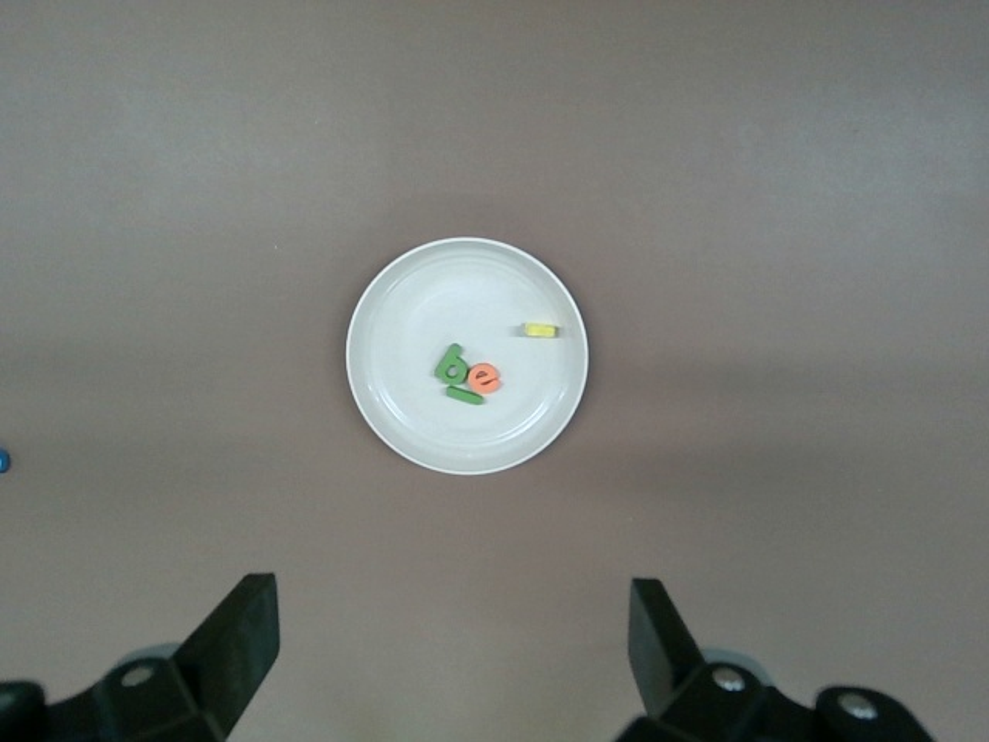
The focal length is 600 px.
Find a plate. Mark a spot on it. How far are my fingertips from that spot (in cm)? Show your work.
Where the fingertips would meet: pixel (459, 591), depth ≈ 16.4 cm
Plate: pixel (465, 292), depth ≈ 49.5 cm
Ahead = object depth - fingertip depth = 49.5 - 16.4 = 33.1 cm
Right of the fingertips ≈ -1.6 cm
Down from the fingertips ≈ -12.6 cm
Distance = √(ahead² + right² + down²) = √(33.1² + (-1.6)² + (-12.6)²) = 35.5 cm
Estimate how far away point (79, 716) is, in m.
0.100
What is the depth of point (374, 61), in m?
0.462
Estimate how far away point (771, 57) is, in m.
0.462
